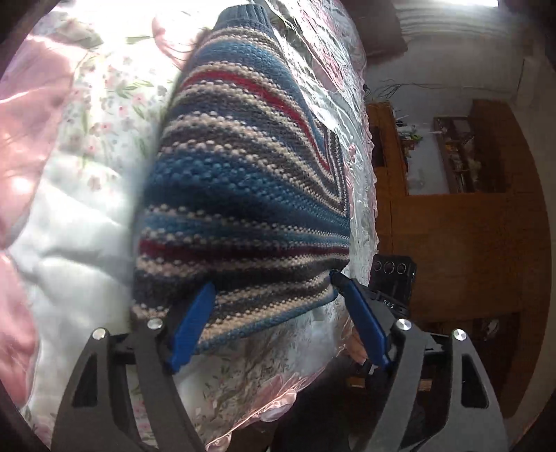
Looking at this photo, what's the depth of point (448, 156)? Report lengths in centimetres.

Approximately 183.7 centimetres

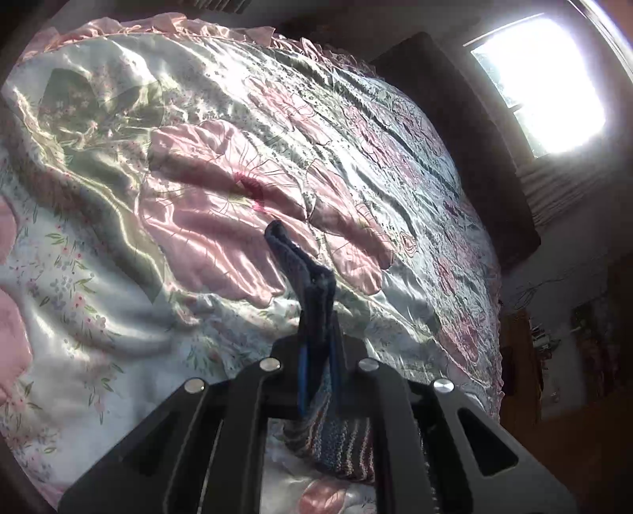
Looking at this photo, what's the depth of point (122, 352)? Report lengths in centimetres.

Approximately 11.7 centimetres

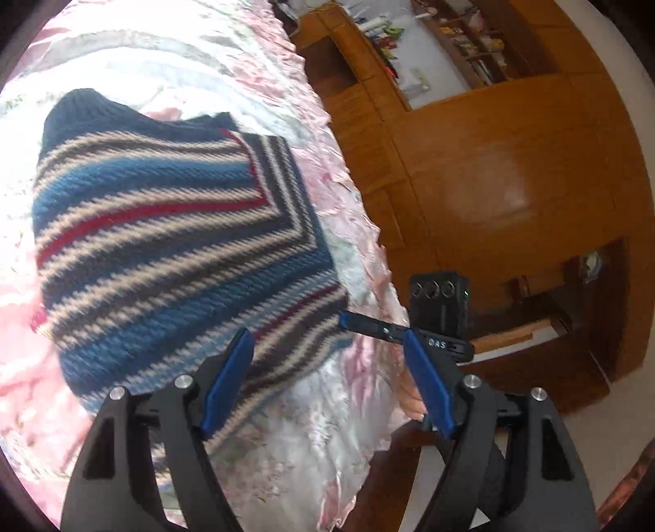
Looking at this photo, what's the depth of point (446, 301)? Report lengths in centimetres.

Approximately 27.7 centimetres

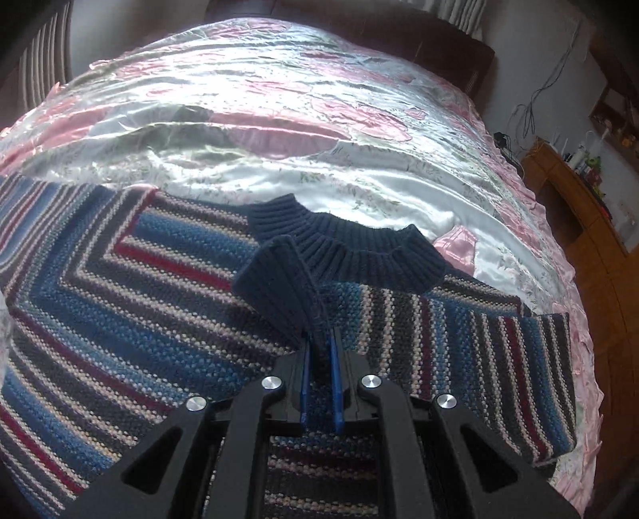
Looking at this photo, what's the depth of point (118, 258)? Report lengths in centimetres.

Approximately 15.3 centimetres

